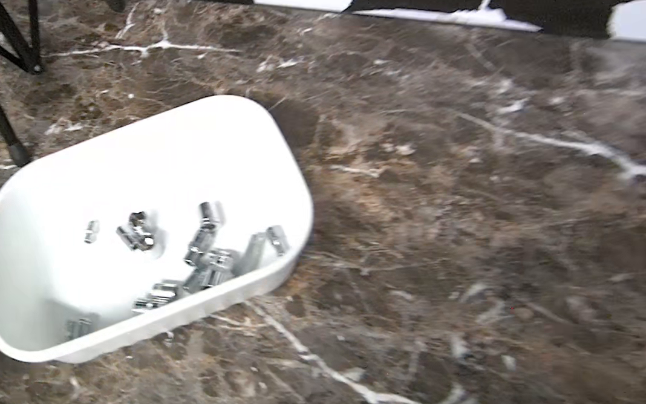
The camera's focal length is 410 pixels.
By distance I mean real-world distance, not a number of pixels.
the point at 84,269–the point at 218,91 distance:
22.6 cm.
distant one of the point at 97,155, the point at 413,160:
The point at 413,160.
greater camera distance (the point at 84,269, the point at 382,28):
The point at 382,28.
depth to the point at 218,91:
43.6 cm.
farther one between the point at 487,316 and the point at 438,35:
The point at 438,35.
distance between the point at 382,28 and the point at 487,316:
30.4 cm.
